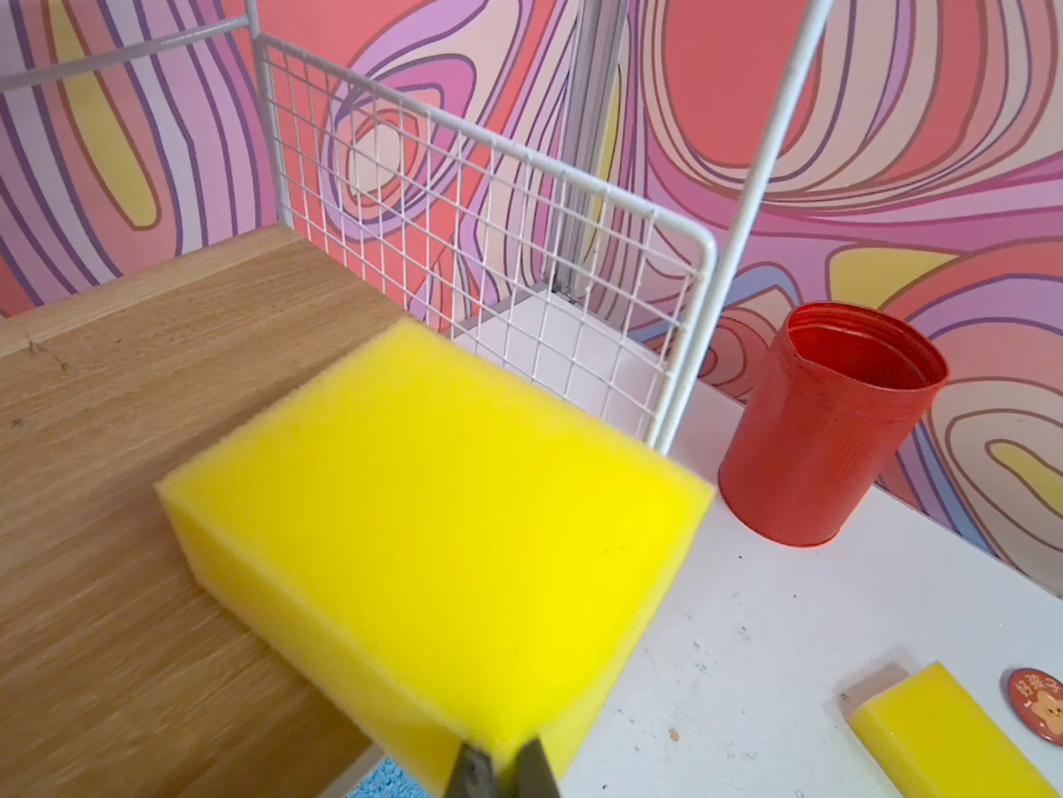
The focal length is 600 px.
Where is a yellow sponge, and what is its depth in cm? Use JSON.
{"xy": [424, 522], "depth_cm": 11.9}
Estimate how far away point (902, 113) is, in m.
0.472
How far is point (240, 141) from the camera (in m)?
0.437
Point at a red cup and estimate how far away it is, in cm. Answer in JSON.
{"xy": [789, 496], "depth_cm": 46.8}
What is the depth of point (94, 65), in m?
0.304
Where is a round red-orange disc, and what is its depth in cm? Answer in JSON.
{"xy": [1046, 706], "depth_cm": 40.9}
